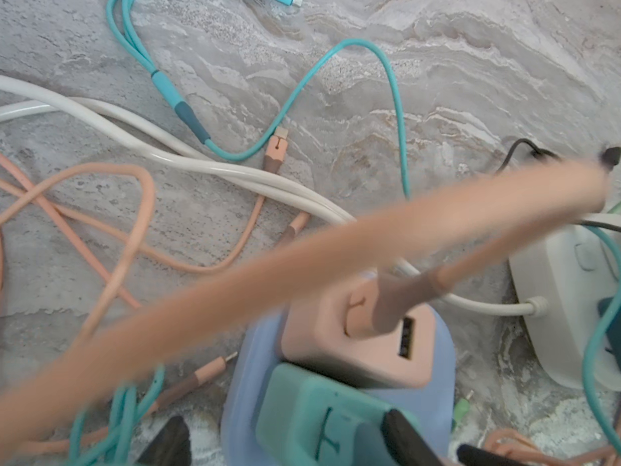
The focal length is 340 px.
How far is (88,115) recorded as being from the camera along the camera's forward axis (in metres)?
0.162

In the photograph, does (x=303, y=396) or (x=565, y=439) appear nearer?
(x=303, y=396)

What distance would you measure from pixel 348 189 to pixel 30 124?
17.3 cm

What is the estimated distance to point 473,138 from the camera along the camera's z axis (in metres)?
0.263

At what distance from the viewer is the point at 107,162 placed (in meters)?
0.165

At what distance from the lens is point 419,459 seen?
7.5 centimetres

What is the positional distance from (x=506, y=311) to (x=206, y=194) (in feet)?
0.618

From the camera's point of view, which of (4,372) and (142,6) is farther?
(142,6)

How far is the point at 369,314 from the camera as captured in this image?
0.310ft

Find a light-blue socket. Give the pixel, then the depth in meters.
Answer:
(244, 430), 0.115 meters

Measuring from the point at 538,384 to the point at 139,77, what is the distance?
293mm

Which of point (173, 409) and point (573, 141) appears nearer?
point (173, 409)

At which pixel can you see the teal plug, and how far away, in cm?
(332, 430), 8.9 cm

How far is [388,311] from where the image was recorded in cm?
8.8

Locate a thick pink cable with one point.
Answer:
(280, 283)

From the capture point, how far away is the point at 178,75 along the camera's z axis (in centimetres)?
19.3

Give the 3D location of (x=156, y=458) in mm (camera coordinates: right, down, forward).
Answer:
(-35, 47, 72)

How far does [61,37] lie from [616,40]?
19.89 inches

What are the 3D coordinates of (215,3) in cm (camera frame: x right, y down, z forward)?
(-6.3, -13.9, 21.6)

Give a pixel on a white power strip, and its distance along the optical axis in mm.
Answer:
(561,294), 206 mm

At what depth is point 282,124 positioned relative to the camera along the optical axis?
0.208 m
